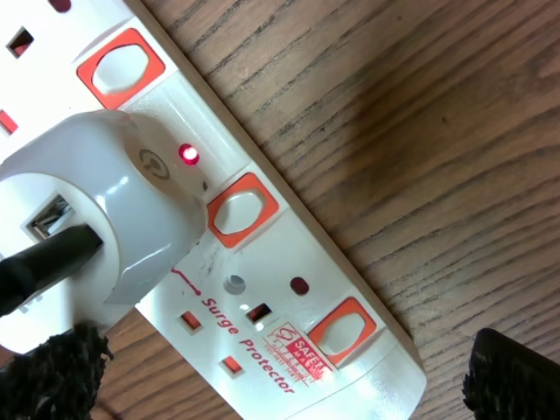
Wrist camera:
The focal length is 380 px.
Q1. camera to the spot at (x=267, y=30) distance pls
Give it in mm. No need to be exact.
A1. 125

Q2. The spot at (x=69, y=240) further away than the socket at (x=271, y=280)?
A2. nope

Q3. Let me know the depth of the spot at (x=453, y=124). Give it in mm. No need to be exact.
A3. 127

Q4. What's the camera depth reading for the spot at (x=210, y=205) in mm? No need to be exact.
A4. 118

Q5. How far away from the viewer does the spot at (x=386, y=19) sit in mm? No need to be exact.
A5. 119

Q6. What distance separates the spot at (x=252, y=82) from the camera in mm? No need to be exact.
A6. 130

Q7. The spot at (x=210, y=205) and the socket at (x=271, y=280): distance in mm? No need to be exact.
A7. 31

